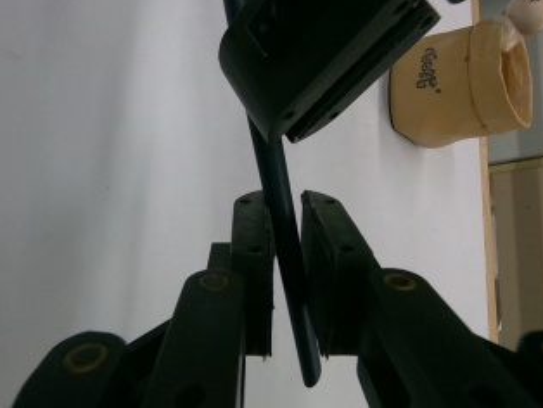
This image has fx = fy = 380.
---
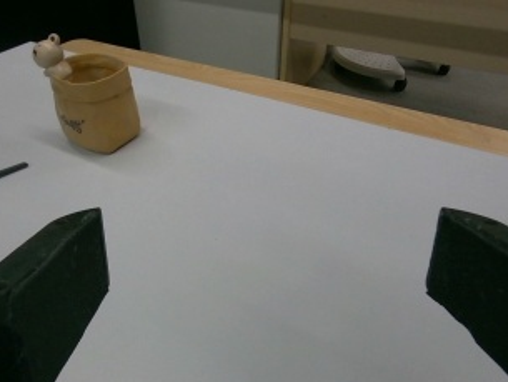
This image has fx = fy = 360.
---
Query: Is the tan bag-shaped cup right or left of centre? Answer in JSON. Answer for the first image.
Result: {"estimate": "right"}
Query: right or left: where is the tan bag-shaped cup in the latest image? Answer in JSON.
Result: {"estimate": "left"}
